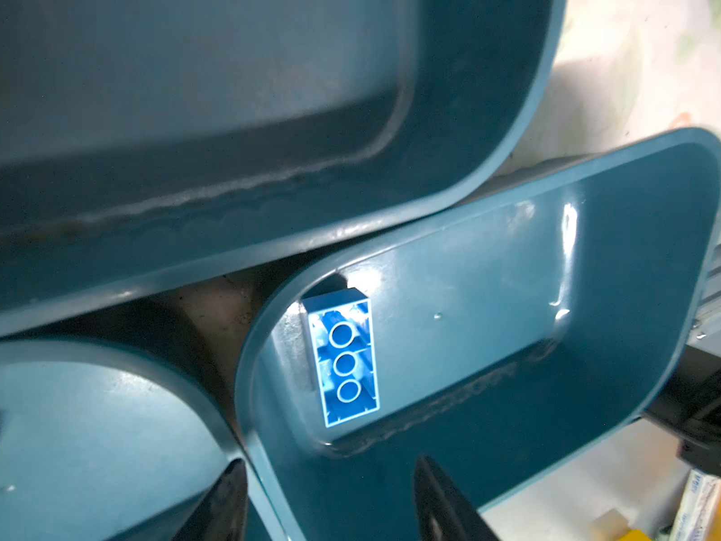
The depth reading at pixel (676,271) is 18.1 centimeters.
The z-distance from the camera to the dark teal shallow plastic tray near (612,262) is 20.7 centimeters.
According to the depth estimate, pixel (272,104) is 12.9 centimeters from the camera.
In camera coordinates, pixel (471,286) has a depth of 20.0 centimeters.
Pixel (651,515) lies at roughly 49.3 centimeters from the camera.
